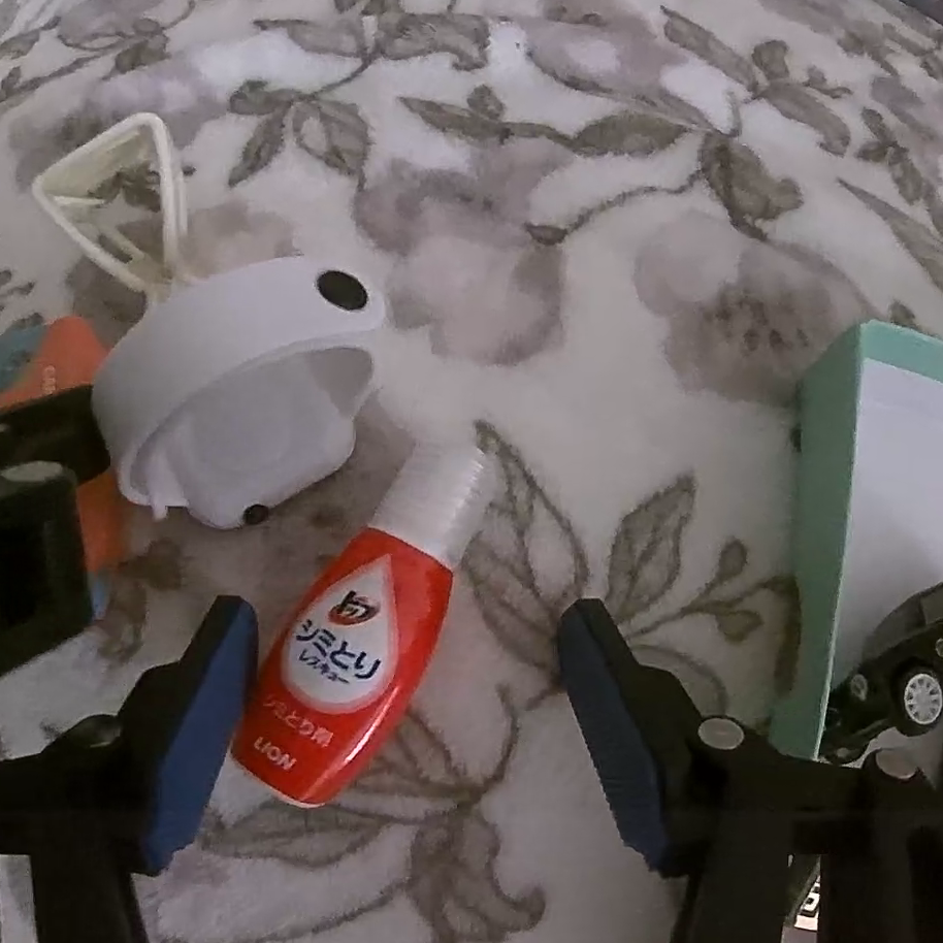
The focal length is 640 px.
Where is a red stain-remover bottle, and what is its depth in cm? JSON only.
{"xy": [342, 675], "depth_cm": 10.6}
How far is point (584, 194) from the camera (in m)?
0.16
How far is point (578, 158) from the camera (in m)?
0.16
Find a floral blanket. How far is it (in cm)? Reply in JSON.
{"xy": [628, 153], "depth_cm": 16.0}
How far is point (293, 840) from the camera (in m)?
0.11
